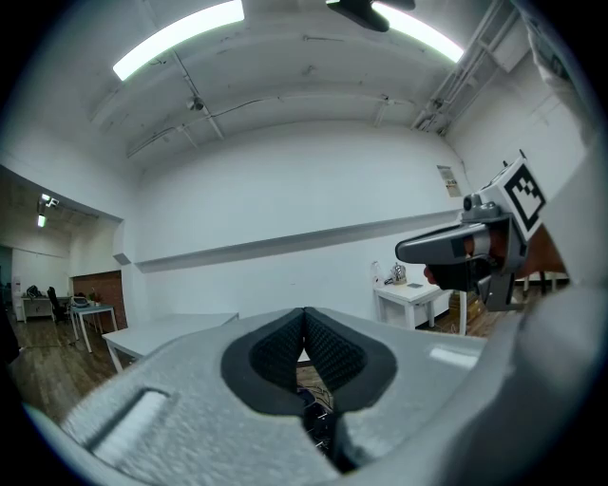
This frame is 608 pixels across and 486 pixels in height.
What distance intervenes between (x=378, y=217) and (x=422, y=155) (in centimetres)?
151.8

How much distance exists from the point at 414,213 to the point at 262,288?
2002 millimetres

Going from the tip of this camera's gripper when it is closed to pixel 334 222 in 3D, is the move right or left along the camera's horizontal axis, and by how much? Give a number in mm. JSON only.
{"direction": "right", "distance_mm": 315}

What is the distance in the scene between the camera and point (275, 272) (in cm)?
150.6

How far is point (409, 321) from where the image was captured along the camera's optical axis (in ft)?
2.95

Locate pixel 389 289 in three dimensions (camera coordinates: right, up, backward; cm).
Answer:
(87.7, -50.1, -128.9)

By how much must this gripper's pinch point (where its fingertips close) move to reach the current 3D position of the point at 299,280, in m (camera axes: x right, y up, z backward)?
(-0.048, -0.381, -1.384)

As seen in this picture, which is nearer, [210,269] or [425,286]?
[425,286]

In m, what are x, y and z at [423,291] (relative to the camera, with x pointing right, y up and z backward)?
(0.964, -0.421, -0.923)

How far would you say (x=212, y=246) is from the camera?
139.1cm

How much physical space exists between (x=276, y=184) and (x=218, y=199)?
694 millimetres

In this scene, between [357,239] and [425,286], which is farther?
[357,239]

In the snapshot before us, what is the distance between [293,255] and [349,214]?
74.9cm

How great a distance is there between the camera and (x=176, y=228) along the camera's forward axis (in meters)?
1.42

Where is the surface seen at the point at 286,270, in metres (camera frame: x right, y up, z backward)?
(-0.183, -0.325, -1.512)

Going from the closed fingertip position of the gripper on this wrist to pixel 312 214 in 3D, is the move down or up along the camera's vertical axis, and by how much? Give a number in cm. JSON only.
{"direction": "up", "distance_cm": 31.0}

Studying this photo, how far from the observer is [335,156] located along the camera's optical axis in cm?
159.8

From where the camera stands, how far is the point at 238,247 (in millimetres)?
1529

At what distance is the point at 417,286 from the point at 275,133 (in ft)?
7.97

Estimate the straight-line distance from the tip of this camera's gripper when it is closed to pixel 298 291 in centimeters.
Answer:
145.5

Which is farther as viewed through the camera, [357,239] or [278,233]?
[357,239]

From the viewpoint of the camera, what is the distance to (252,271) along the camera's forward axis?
1.50 metres

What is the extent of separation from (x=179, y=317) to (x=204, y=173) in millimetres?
1796

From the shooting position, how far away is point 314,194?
1.50m

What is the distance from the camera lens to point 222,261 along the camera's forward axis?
4.980ft
